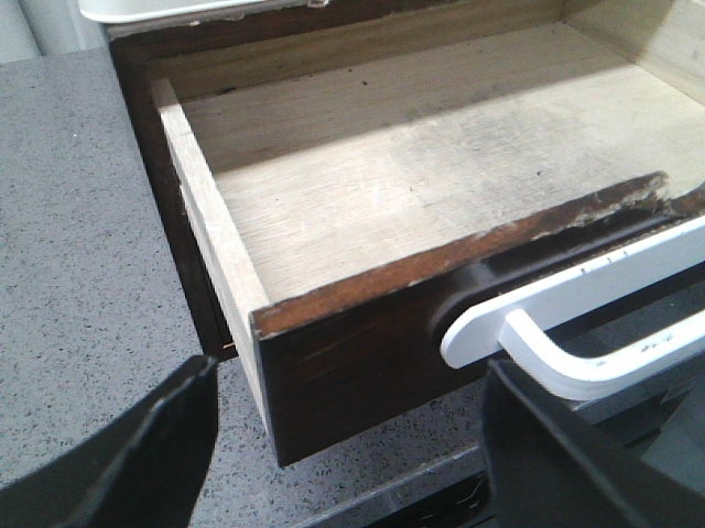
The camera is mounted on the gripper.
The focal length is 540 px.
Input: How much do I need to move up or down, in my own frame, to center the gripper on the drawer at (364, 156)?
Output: 1.1 cm up
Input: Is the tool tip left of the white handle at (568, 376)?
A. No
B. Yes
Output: B
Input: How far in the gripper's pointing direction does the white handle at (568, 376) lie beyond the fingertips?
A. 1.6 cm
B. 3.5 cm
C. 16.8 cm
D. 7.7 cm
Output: B
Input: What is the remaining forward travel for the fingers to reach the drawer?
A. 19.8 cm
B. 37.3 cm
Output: A
